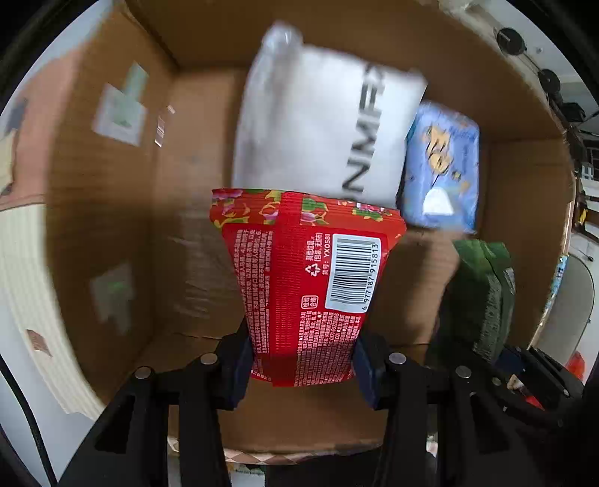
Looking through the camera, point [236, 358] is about 0.079 m away.
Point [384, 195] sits 0.124 m from the camera.
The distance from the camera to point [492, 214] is 0.178 m.
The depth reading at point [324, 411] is 0.134 m.
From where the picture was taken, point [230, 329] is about 0.190 m away.
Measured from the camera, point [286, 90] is 0.090 m away.
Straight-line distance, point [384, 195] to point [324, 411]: 0.148 m.
